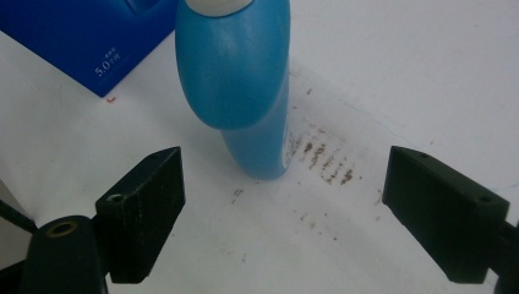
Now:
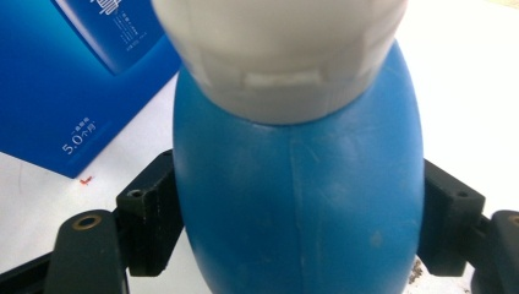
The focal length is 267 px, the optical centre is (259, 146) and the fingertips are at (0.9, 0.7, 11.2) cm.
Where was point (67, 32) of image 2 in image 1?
out of view
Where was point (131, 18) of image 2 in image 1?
out of view
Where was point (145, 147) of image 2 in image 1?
[157, 77]
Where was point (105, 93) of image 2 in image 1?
[128, 29]
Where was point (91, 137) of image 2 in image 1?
[116, 65]
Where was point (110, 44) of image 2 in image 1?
out of view
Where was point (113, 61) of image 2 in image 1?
[135, 3]
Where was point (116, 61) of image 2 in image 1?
[137, 4]
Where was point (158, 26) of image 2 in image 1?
out of view
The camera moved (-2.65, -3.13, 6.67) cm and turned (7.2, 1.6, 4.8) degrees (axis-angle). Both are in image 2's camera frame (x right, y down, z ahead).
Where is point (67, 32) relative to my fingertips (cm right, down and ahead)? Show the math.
Same point in image 1: out of view, so can't triangulate
Estimated depth ≈ 17.5 cm
Right of the camera ≈ -12.7 cm
Down from the camera ≈ -7.6 cm
Offset = (right, down, depth) - fingertips = (-12.7, -7.6, 17.5) - (0.9, 0.7, 11.2) = (-13.6, -8.3, 6.3) cm
Between the fingers? no
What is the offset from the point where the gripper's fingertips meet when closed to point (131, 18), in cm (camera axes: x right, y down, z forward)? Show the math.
Same point in image 1: out of view, so can't triangulate
Estimated depth ≈ 20.4 cm
Right of the camera = (x - centre x) × depth / focal length = (131 - 259) × 20.4 / 267 = -9.8 cm
Down from the camera = (y - centre y) × depth / focal length = (18 - 146) × 20.4 / 267 = -9.8 cm
Offset = (right, down, depth) - fingertips = (-9.8, -9.8, 20.4) - (0.9, 0.7, 11.2) = (-10.7, -10.5, 9.2) cm
Between the fingers? no
